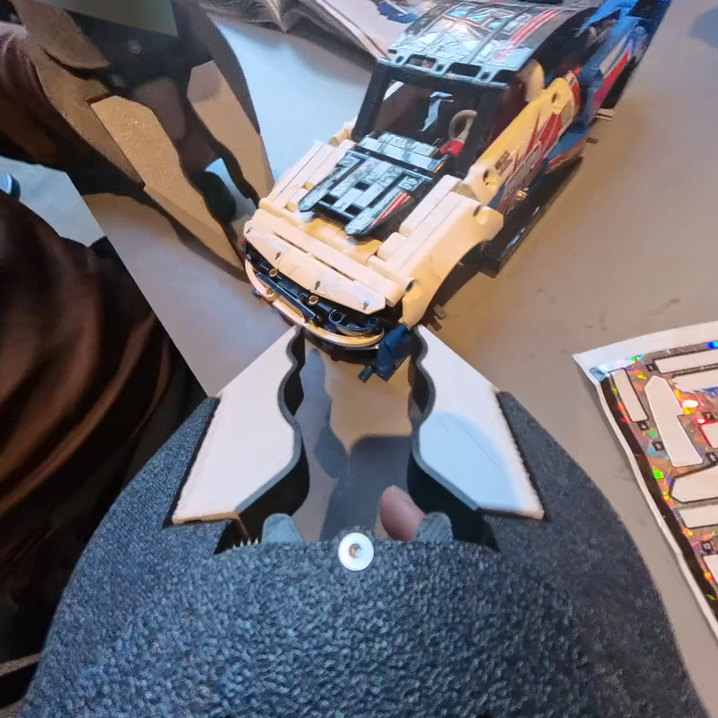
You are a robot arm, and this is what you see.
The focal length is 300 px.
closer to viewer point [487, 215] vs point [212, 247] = point [487, 215]
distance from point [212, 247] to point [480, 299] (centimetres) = 16
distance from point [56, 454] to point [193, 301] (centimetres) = 16
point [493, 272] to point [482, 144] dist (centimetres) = 7
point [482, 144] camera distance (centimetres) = 14
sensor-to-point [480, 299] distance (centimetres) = 17
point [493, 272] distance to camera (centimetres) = 18
